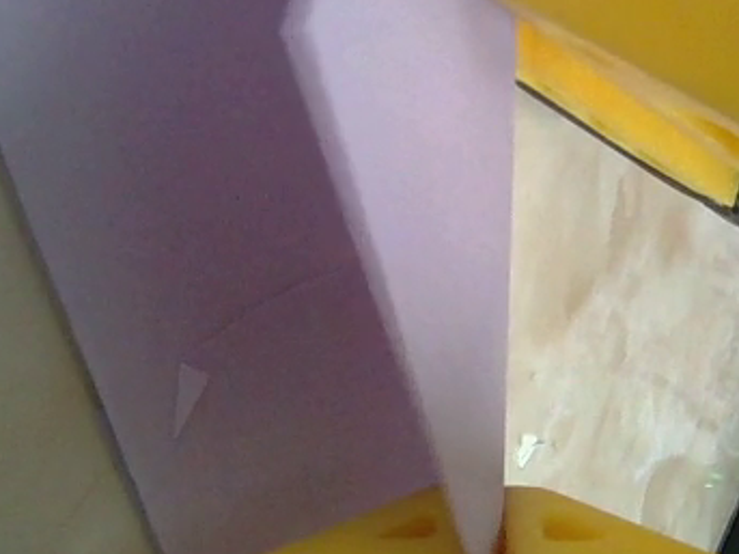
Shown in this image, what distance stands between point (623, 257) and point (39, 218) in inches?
5.53

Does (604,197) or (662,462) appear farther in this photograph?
(662,462)

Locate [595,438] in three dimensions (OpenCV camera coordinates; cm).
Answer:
(5.1, 3.6, 18.8)

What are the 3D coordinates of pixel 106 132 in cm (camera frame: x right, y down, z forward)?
(-2.2, -1.2, 7.5)

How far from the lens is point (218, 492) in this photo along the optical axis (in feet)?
0.30

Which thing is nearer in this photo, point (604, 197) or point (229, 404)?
point (229, 404)

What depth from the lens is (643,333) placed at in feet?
0.67

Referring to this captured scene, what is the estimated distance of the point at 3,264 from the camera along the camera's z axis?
72mm

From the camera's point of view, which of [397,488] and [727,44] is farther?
[397,488]

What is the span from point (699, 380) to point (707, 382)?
0.01m

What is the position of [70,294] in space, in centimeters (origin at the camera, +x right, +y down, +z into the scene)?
(-2.5, 0.1, 7.7)

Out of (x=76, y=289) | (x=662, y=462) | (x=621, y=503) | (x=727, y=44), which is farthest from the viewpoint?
(x=662, y=462)

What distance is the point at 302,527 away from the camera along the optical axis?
0.315ft

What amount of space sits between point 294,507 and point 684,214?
0.513ft

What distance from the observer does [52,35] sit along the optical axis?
7.0cm

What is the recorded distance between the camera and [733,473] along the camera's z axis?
31.6cm

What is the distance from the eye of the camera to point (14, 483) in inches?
3.01

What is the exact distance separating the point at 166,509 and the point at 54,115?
1.59 inches

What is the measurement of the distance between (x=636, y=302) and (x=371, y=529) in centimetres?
13.3

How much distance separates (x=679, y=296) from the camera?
226 millimetres

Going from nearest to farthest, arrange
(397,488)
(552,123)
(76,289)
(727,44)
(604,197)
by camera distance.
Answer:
(727,44) → (76,289) → (397,488) → (552,123) → (604,197)

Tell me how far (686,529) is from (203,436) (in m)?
0.23

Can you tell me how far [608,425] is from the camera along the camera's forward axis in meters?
0.19
